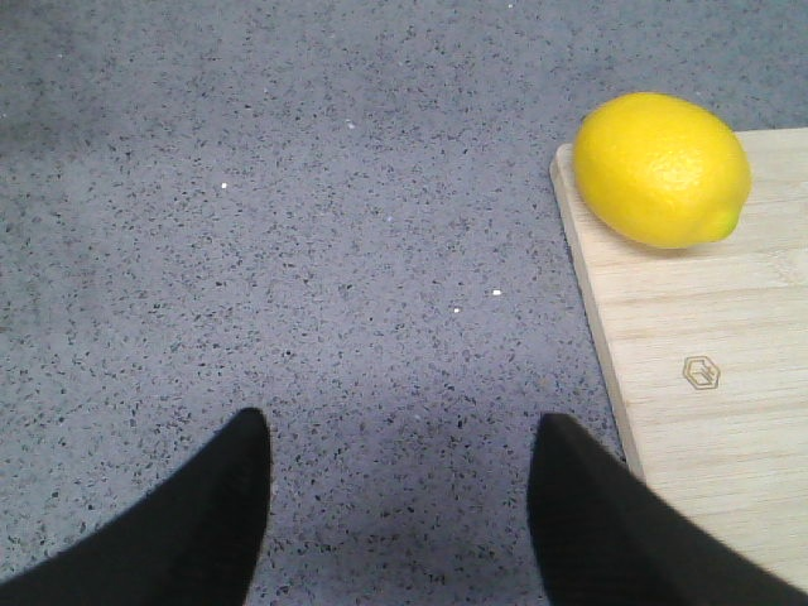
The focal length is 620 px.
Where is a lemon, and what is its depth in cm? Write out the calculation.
Location: (663, 173)
Edge pixels: (576, 136), (742, 203)
Apparent size = √((742 - 576)² + (203 - 136)²) = 179 px
Actual size ≈ 8.1 cm
Depth = focal length · actual size / apparent size = 620 · 8.1 / 179 = 28.1 cm
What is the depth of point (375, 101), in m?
0.384
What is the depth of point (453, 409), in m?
0.301
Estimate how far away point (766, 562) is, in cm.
26.0
